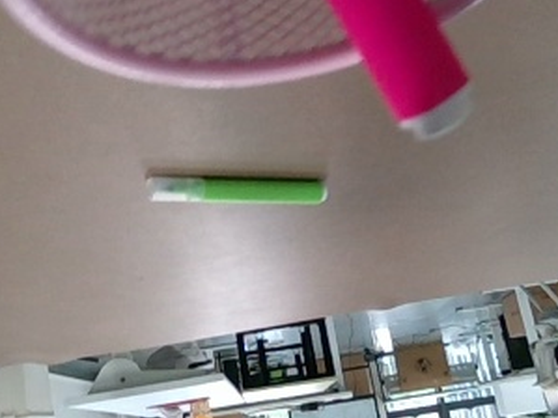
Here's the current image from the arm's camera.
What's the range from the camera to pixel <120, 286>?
72.0 cm.
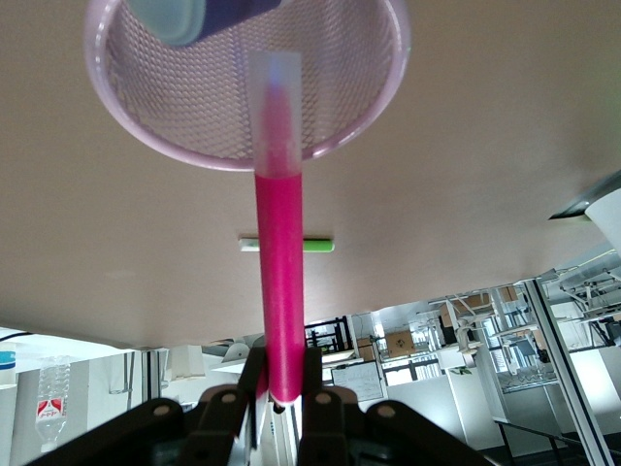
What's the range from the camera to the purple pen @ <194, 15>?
6.9 cm.
